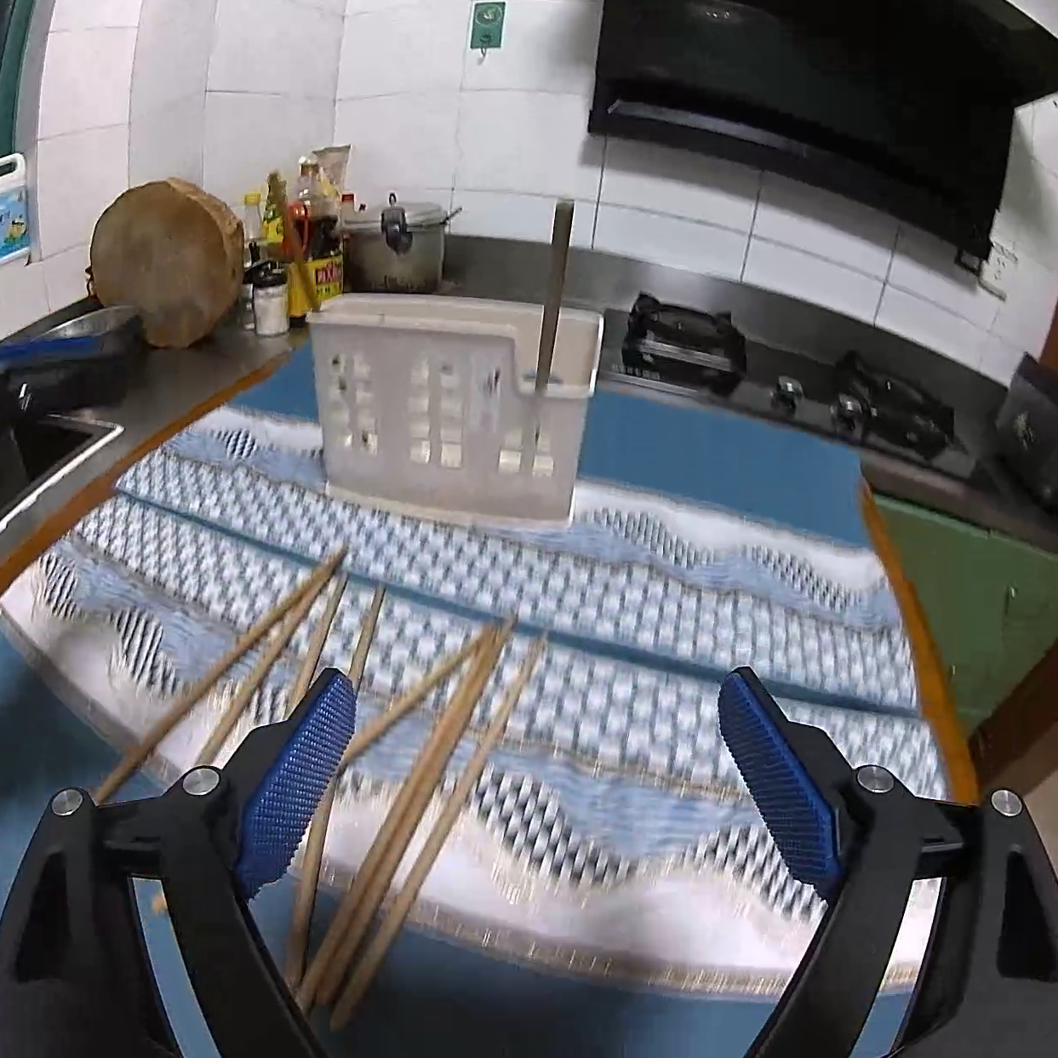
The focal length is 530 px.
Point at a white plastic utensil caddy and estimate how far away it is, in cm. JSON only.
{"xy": [437, 422], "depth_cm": 33.4}
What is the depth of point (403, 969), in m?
0.154
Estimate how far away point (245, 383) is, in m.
0.581
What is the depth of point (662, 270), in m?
0.981
